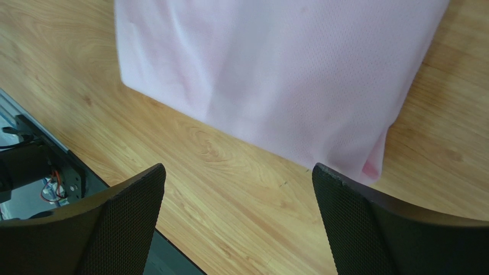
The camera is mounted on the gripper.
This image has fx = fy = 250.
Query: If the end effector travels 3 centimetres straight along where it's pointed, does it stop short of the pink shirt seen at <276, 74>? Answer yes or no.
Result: yes
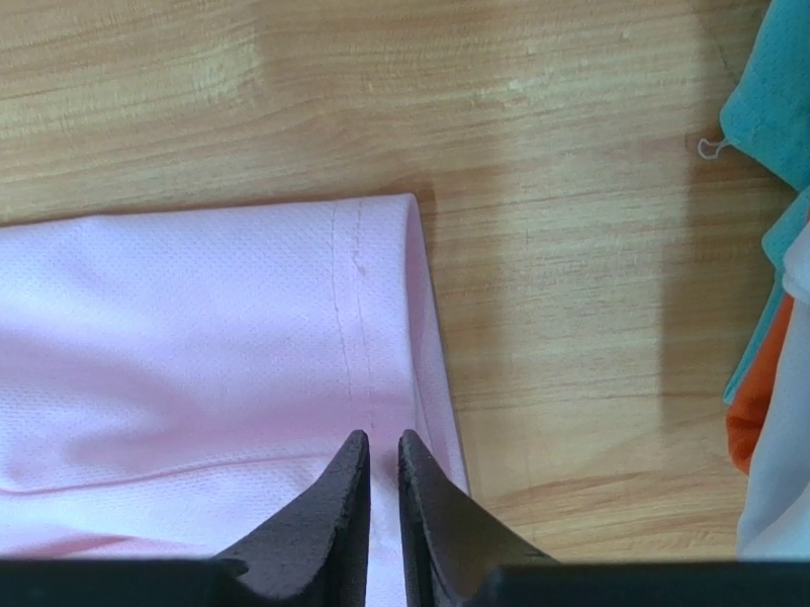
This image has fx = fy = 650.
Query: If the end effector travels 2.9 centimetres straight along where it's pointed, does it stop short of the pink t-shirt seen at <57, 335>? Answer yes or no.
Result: yes
